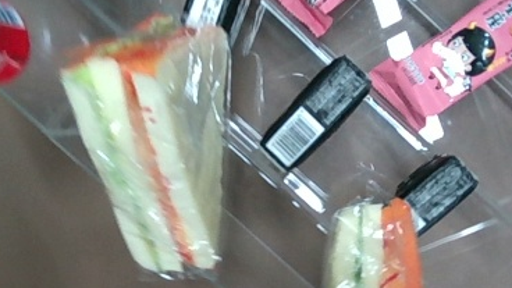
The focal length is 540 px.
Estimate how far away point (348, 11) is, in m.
0.44
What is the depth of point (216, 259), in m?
0.32
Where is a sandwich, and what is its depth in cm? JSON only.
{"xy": [148, 91], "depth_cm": 21.5}
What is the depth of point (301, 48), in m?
0.44
